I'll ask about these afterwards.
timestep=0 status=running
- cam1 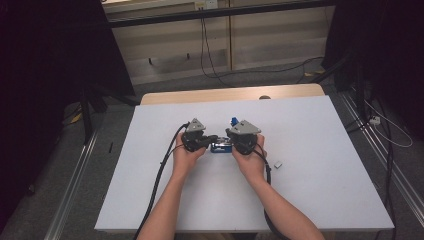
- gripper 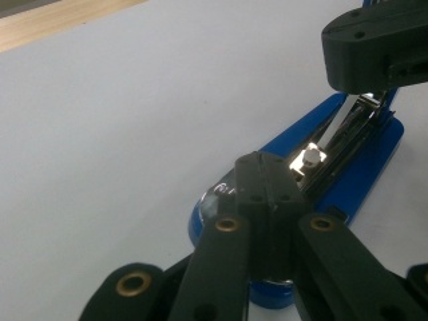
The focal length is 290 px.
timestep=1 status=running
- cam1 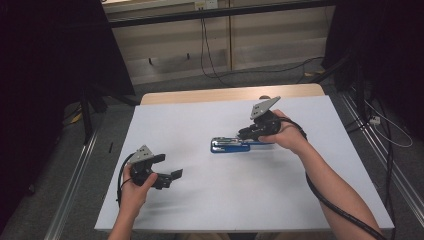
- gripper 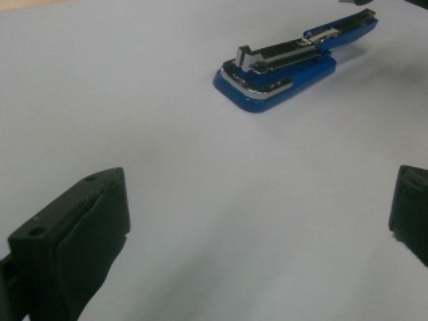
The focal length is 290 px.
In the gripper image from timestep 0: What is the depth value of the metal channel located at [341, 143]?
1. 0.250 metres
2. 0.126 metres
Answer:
2
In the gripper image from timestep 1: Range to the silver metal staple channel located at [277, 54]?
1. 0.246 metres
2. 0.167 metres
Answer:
1
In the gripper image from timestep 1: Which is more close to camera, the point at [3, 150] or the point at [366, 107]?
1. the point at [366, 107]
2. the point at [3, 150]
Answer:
2
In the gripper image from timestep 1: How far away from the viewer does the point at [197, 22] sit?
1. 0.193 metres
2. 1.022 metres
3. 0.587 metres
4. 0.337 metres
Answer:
4
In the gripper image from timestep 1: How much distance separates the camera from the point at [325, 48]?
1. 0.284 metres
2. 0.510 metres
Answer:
1
